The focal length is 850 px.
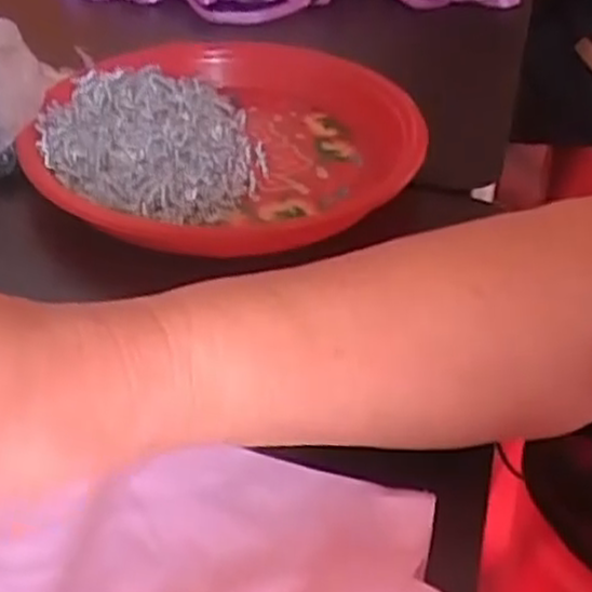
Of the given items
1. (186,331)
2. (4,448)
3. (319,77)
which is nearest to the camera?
(4,448)

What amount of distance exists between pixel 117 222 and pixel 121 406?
8.67 inches

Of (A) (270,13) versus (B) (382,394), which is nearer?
(B) (382,394)

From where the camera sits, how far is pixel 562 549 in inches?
25.39

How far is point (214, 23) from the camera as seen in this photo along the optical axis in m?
0.715

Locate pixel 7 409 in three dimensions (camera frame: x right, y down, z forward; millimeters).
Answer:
(-69, 27, 201)

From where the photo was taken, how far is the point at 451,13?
30.60 inches

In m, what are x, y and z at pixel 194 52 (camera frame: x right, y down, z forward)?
(-0.071, -0.172, 0.592)

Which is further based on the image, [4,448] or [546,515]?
[546,515]

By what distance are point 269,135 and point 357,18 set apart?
275 mm

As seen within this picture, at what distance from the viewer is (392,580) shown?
0.283m

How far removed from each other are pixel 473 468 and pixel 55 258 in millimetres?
266

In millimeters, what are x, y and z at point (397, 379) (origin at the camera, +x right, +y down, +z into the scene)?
(33, 27, 280)

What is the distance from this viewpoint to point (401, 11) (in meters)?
0.764

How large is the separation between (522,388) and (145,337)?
150mm

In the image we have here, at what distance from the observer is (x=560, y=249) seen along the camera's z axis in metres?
0.333

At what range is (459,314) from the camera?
0.968ft

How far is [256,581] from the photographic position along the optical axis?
28.6 cm

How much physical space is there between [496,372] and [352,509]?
7.3 centimetres

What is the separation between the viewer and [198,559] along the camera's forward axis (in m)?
0.292

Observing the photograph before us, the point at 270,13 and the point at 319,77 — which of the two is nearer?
the point at 319,77

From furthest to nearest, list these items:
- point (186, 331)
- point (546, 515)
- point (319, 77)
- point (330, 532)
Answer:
point (546, 515) → point (319, 77) → point (330, 532) → point (186, 331)

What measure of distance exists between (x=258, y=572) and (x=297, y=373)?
7.5cm
